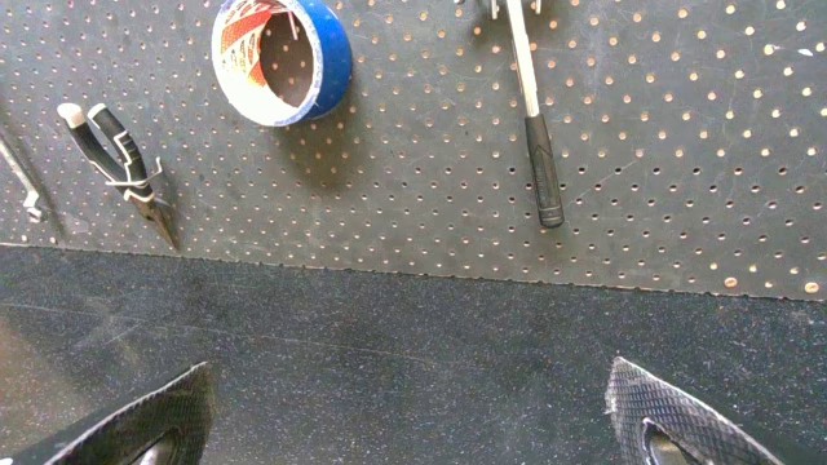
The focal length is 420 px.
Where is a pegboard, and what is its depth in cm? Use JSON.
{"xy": [383, 187], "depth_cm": 37.3}
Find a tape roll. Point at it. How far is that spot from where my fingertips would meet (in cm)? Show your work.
Where the fingertips would meet: pixel (412, 366), depth ≈ 9.9 cm
Tape roll: pixel (282, 62), depth ≈ 34.7 cm
Forward = object depth - fingertip depth = 34.7 - 9.9 = 24.8 cm
Right of the fingertips ≈ -10.6 cm
Down from the fingertips ≈ -17.4 cm
Straight-line distance = √(forward² + right² + down²) = √(24.8² + (-10.6)² + (-17.4)²) = 32.1 cm
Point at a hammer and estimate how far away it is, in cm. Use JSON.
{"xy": [547, 187], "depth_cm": 32.7}
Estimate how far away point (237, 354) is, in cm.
33.4
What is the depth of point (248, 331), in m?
0.357
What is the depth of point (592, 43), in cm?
28.5
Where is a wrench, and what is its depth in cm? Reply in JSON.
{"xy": [32, 195], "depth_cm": 49.0}
